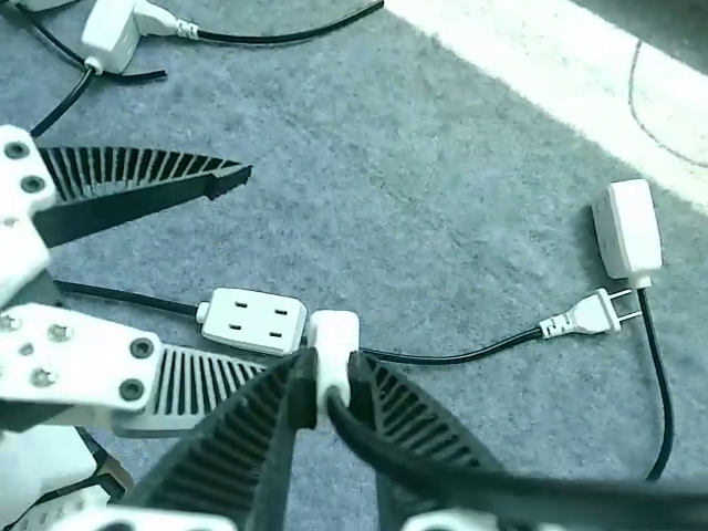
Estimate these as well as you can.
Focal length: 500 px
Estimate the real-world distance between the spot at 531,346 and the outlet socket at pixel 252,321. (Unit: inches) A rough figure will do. Roughly 6 inches
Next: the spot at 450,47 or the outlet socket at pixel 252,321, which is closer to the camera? The outlet socket at pixel 252,321
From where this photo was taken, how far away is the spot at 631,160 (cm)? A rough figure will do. Roughly 30 centimetres
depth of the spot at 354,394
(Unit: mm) Roughly 116 millimetres
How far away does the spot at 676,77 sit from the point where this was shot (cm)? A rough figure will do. Roughly 32 centimetres
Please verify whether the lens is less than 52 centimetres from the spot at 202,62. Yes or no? Yes
